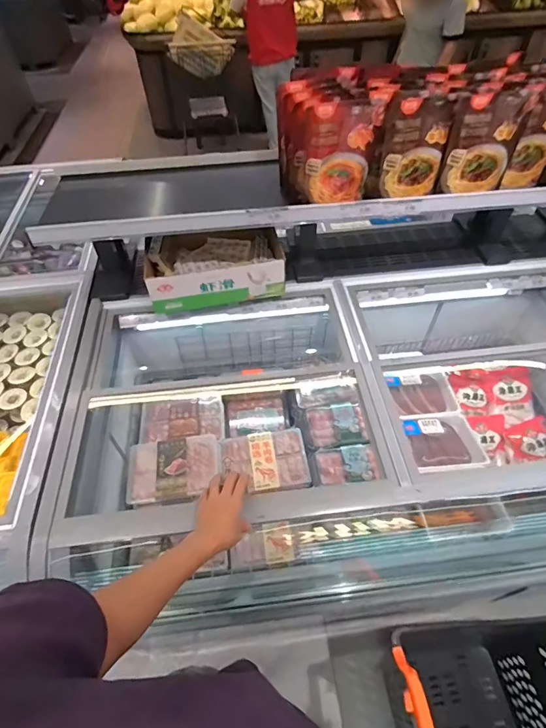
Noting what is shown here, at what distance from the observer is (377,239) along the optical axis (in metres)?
1.294

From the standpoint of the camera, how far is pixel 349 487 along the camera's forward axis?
803 mm

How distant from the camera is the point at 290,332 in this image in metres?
1.270

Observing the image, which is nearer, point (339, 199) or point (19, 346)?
point (339, 199)

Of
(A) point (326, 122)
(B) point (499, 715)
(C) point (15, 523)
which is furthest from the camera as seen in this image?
(B) point (499, 715)

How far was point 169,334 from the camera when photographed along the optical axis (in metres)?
1.203

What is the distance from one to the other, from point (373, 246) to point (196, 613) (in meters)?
1.127

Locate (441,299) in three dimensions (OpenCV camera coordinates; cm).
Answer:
(53.4, -20.3, 124.6)

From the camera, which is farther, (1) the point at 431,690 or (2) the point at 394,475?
(1) the point at 431,690

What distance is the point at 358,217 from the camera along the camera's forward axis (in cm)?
96.5

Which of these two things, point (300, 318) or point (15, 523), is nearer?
point (15, 523)

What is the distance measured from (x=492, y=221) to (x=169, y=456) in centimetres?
116.7

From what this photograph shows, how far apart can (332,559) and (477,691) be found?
0.744 meters

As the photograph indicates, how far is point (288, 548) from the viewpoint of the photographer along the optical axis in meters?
0.967

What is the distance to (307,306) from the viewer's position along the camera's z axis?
1.187m

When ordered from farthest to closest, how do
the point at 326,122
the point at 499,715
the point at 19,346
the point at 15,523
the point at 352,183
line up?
the point at 19,346 > the point at 499,715 > the point at 352,183 > the point at 326,122 > the point at 15,523

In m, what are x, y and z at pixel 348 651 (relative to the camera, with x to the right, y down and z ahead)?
(0.253, 0.963, 1.323)

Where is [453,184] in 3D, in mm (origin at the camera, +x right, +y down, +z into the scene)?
(443, -440, 967)

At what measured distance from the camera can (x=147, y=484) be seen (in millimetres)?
1035

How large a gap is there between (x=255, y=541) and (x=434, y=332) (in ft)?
2.951

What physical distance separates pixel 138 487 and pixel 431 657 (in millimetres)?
1098

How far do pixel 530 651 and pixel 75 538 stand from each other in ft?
3.881

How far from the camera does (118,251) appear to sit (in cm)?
119.8
